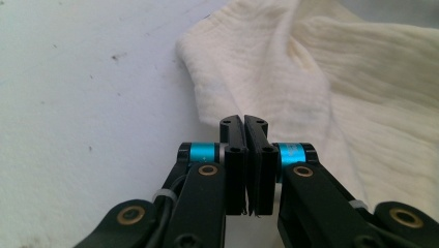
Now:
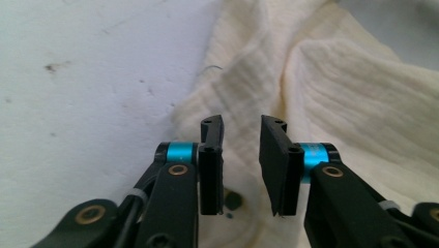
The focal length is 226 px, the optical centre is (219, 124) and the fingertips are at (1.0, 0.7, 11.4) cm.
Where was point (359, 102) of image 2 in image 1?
[336, 58]
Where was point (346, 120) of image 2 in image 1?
[328, 73]
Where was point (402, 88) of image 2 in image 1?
[364, 40]
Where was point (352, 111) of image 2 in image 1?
[332, 65]
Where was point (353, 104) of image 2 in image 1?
[332, 61]
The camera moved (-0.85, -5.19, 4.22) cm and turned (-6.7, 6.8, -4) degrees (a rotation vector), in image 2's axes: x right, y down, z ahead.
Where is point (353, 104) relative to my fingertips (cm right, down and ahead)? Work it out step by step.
Same point in image 1: (332, 61)
Lens distortion: small
Corrected for the turn = (332, 61) rotated by (6.7, -6.8, 4) degrees = (309, 43)
Disparity in y = 43 − 104 = -61 px
Pixels from centre = 43 − 124 = -81 px
Depth = (focal length × move down − pixels from centre × move ahead) / disparity = (226 × (-5.19) − (-81) × 4.22) / (-61) = (-1172.94 − (-341.82)) / (-61) = -831.12 / (-61) = 13.6 cm
Right of the camera = (x − centre x) × depth / focal length = (353 − 219) × 13.6 / 226 = 8.1 cm
Down from the camera = (y − centre y) × depth / focal length = (104 − 124) × 13.6 / 226 = -1.2 cm
From the fingertips = (right, down, depth) − fingertips = (8.1, -1.2, 13.6) − (1.0, 0.7, 11.4) = (7.1, -1.9, 2.2) cm
Is that point where the fingertips would close? no
